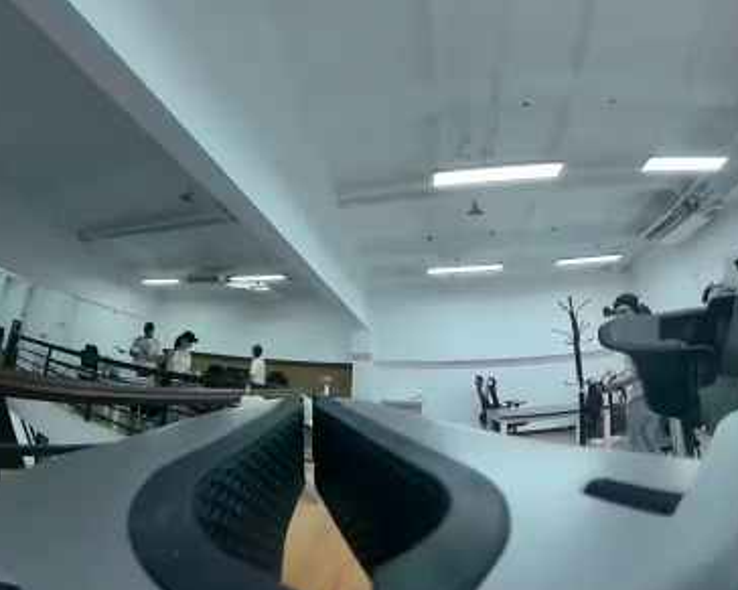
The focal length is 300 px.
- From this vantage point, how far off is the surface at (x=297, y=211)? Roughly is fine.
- 269 centimetres
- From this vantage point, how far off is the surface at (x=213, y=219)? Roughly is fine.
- 439 centimetres
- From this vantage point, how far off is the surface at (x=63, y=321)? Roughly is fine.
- 470 centimetres
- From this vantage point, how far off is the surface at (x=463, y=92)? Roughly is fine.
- 278 centimetres
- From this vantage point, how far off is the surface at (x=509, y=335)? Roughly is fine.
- 622 centimetres
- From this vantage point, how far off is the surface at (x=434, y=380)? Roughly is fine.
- 622 centimetres
